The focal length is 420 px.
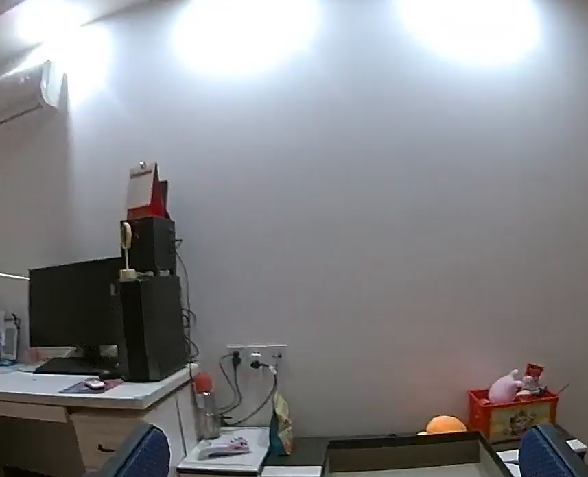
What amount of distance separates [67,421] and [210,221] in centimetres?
95.7

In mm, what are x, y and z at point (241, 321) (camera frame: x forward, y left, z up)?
(1674, 213, -331)

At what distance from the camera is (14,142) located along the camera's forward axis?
1970 millimetres

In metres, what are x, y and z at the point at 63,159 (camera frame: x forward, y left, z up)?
(1.892, 1.165, 0.435)

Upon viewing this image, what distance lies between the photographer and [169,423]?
4.253ft

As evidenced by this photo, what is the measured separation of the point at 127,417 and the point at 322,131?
1.29m

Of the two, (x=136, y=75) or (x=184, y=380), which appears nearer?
(x=184, y=380)

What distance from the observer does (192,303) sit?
1710 millimetres

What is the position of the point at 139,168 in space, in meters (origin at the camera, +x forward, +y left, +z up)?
(1.556, 0.598, 0.282)

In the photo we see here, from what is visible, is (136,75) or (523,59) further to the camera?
(136,75)

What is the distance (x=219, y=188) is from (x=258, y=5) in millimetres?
943

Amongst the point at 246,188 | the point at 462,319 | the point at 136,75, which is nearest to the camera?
the point at 462,319

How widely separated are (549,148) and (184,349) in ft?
5.78

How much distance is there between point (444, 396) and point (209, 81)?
1.69 metres

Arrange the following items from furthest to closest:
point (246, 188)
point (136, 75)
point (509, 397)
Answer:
1. point (136, 75)
2. point (246, 188)
3. point (509, 397)

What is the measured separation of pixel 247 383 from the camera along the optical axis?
1.63m

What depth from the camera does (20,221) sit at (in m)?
1.91

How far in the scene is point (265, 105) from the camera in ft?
5.77

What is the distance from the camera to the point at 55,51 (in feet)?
6.57

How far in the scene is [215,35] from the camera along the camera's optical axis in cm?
184.0

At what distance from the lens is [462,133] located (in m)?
1.64

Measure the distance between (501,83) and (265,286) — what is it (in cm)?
136.1

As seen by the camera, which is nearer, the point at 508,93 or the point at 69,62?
the point at 508,93
